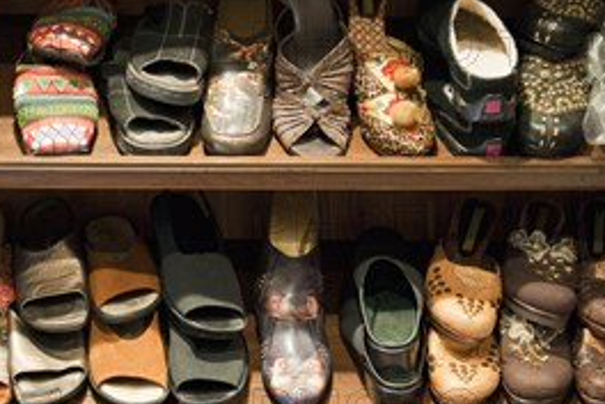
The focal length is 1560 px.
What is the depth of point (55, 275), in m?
2.53
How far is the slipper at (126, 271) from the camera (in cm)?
259.2
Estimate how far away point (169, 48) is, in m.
2.42
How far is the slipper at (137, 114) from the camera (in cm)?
235.2
